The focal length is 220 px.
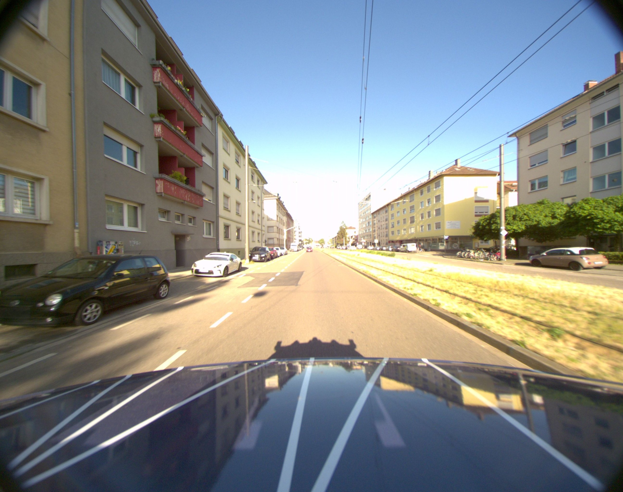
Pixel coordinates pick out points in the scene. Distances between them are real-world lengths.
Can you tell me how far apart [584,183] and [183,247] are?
3584cm

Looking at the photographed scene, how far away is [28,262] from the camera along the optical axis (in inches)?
272

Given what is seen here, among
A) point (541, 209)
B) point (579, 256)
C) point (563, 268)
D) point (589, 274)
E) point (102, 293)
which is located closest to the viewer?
point (102, 293)

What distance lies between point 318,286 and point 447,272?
616cm

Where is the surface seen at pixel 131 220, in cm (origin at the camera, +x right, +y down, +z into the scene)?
(-948, -147, 1147)

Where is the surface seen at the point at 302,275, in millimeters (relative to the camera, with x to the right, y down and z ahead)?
(-571, 1566, 12482)

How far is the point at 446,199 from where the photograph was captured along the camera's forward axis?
42.4 metres

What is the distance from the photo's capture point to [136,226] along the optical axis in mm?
11496

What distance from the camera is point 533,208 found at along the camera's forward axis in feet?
69.1

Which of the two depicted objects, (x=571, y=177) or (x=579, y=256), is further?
(x=571, y=177)

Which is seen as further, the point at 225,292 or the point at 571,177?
the point at 571,177

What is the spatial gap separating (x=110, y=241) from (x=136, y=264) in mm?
5434

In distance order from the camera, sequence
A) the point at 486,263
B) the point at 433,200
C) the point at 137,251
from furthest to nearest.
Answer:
the point at 433,200 → the point at 486,263 → the point at 137,251

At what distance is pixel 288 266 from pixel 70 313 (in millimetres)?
13954

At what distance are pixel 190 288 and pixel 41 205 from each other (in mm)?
5399

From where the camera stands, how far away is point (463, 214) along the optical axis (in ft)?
139

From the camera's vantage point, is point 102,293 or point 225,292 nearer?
point 102,293

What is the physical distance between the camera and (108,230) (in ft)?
32.5

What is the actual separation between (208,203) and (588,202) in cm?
2920

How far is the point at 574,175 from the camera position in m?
22.0

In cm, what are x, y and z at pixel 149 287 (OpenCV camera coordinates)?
(-485, 116, 651)

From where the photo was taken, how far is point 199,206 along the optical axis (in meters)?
16.6

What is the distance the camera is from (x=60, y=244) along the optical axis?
785cm
